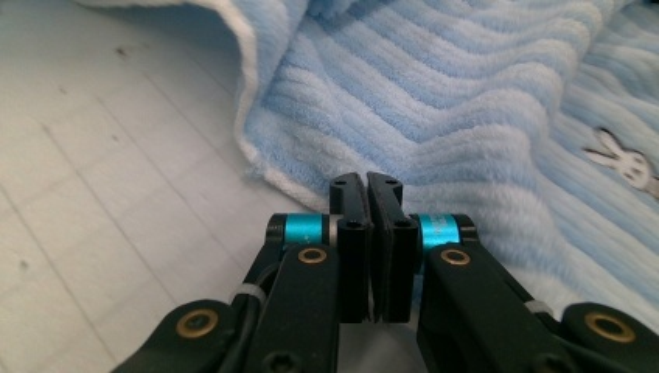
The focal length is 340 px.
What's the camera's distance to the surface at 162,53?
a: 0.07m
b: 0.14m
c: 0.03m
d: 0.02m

b: 0.14m

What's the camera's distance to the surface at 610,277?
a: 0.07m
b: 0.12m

b: 0.12m

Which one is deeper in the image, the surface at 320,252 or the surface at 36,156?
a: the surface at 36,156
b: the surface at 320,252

a: the surface at 36,156

